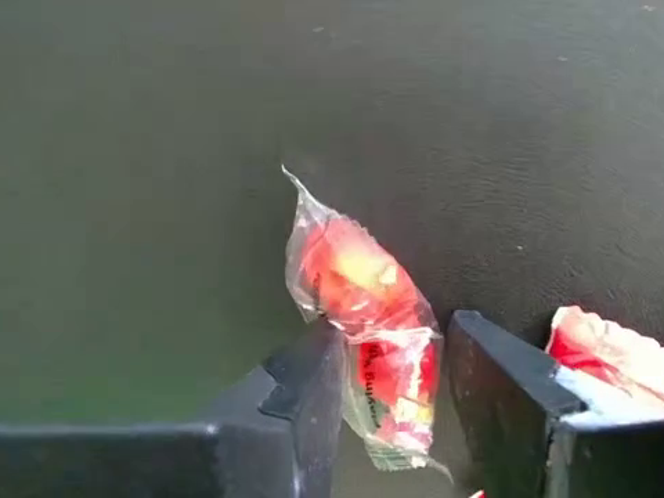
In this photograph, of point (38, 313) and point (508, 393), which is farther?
point (38, 313)

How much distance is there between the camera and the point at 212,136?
0.305 ft

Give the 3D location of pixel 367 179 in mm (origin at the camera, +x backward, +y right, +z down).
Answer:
(-89, 7, -14)

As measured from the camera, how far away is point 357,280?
0.302 feet

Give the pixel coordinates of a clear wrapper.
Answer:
(365, 325)

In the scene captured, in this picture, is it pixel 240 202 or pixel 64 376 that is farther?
pixel 64 376

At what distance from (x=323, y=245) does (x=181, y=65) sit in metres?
0.045

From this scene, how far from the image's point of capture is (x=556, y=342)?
0.292 ft

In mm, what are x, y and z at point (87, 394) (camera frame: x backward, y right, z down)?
(-116, -61, 37)

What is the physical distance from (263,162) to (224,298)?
0.104 ft

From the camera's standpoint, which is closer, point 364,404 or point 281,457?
point 281,457

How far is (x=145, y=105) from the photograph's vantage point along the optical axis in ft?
0.308

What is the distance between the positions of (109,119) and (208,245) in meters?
0.033

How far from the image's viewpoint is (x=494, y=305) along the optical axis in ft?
0.300

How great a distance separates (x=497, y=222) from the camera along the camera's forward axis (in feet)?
0.285

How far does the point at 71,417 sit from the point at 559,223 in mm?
126

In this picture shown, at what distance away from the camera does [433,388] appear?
0.099m

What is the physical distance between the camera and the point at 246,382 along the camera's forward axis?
0.068 metres
